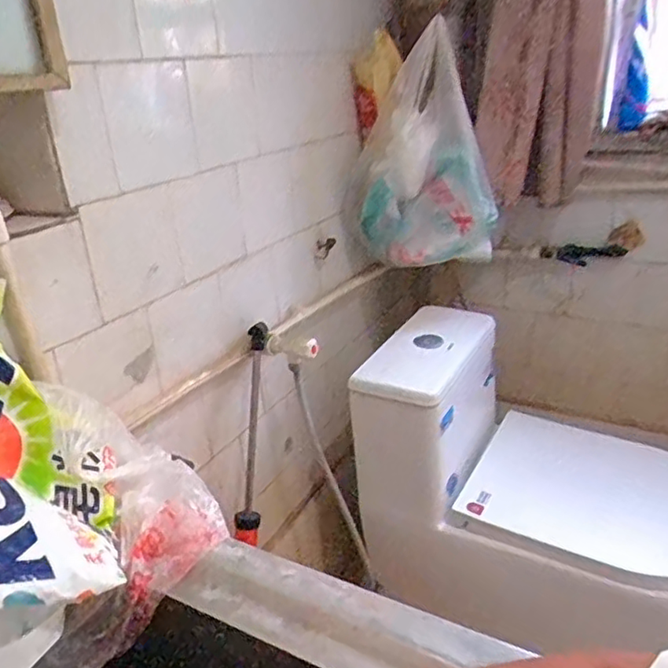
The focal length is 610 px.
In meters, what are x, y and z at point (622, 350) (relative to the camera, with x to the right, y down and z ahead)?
(0.616, 0.034, 1.302)

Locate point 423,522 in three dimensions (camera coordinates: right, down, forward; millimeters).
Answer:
(156, 327, 1054)

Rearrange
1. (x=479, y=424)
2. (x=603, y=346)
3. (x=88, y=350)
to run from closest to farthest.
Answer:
(x=88, y=350) < (x=479, y=424) < (x=603, y=346)

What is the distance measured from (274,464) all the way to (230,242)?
1.371ft

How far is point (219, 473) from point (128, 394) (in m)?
0.249

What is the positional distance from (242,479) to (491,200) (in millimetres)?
622

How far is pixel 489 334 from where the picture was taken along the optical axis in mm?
1131

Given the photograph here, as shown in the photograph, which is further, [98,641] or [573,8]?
[573,8]

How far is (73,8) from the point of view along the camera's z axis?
62.1cm

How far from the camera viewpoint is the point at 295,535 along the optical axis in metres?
1.106

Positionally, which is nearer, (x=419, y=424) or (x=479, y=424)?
(x=419, y=424)

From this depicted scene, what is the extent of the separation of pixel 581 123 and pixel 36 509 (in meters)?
0.909

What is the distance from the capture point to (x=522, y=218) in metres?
1.149

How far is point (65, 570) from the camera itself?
46.5 cm

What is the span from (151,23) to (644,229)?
95.8 cm

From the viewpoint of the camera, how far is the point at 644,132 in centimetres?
101.0

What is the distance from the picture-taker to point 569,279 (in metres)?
1.241

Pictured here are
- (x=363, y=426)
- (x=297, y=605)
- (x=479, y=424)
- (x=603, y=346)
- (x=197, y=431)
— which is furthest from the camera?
(x=603, y=346)

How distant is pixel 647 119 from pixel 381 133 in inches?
16.73

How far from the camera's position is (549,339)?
4.348ft

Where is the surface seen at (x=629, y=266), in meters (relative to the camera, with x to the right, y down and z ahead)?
(0.597, -0.136, 1.229)

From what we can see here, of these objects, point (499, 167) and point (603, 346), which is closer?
point (499, 167)

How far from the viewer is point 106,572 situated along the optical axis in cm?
47.8
